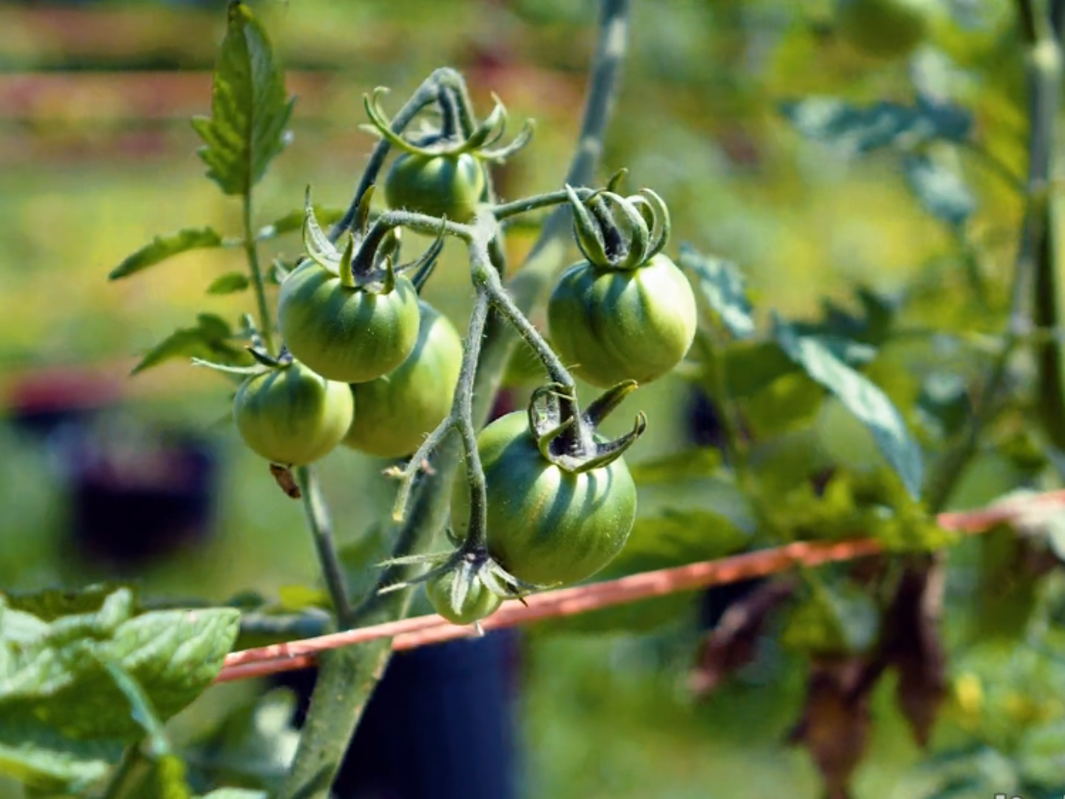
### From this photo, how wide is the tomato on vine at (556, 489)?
approx. 5 centimeters

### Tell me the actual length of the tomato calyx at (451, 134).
approx. 4 centimeters

